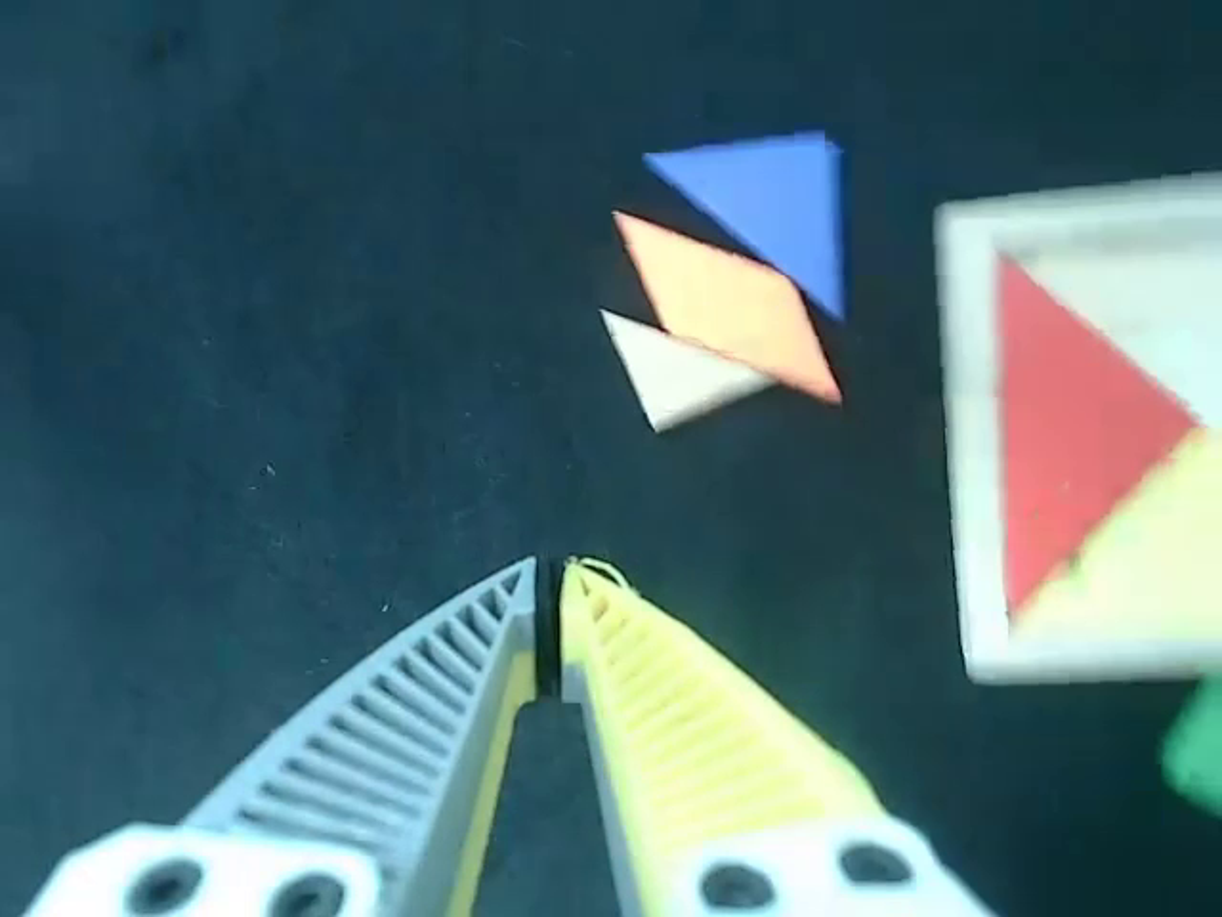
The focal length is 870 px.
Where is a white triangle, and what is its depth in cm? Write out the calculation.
Position in the image: (673, 375)
Endpoints: (655, 430), (689, 345)
Size in the image = √((689 - 655)² + (430 - 345)²) = 92 px
Physical size ≈ 2.5 cm
Distance from the camera = focal length · physical size / size in the image = 870 · 2.5 / 92 = 23.6 cm
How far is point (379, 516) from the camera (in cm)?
25.3
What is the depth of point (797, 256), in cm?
23.3
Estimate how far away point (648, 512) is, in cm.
24.3
